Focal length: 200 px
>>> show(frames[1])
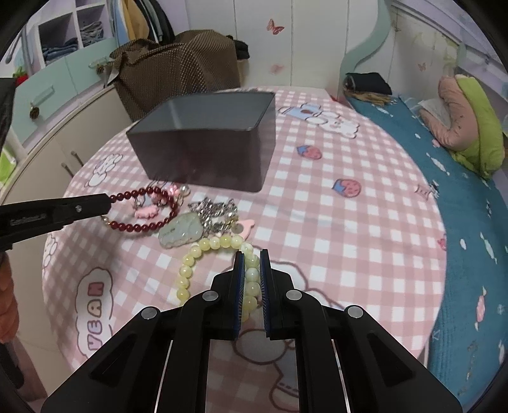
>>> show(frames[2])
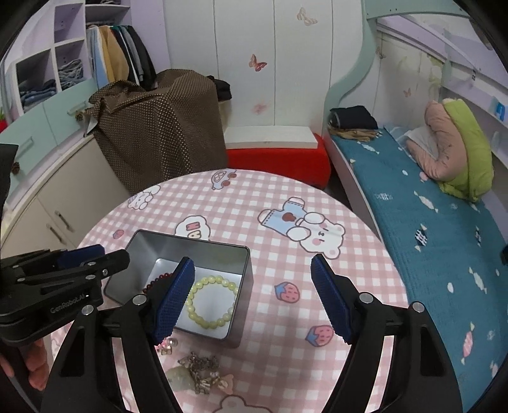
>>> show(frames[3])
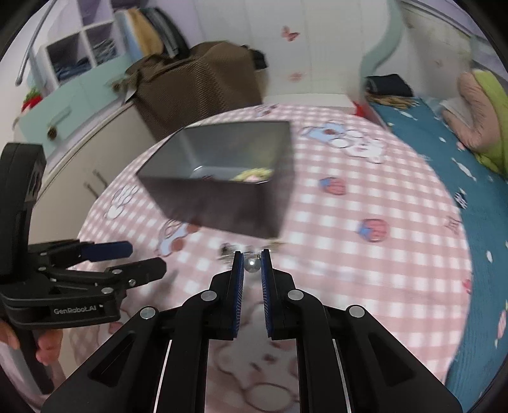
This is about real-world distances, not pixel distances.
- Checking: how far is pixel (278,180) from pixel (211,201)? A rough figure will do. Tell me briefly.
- Somewhere around 2in.
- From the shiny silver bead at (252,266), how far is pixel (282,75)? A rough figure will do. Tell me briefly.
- About 60in.
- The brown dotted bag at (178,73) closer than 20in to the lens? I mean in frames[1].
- no
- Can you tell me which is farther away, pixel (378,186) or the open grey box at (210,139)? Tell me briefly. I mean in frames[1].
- Farther: pixel (378,186)
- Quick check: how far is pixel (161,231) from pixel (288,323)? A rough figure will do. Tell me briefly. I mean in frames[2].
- Straight line: 9in.
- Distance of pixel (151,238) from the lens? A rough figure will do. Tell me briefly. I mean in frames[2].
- 9in or so.
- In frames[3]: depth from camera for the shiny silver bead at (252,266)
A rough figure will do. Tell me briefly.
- About 5in.
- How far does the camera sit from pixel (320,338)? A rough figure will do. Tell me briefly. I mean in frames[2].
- Around 7in.
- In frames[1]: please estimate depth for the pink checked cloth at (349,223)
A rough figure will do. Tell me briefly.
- Around 6in.
